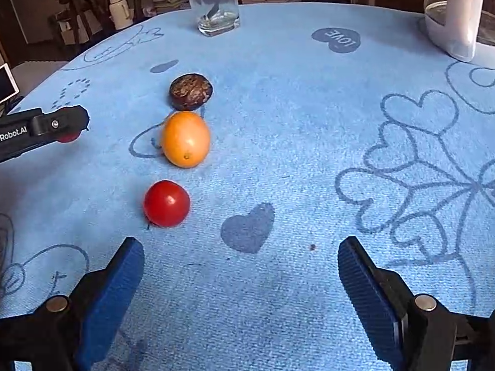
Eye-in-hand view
The true width of the tomato @ (165, 205) is 0.03 m.
The real-world width of the dark purple fruit @ (190, 90) is close to 0.04 m.
The breadth of the orange @ (185, 135) is about 0.03 m.
The actual distance between the dark purple fruit @ (190, 90) and the tomato @ (165, 205) is close to 0.13 m.
The nearer to the camera, of the orange @ (185, 135) and the tomato @ (165, 205), is the tomato.
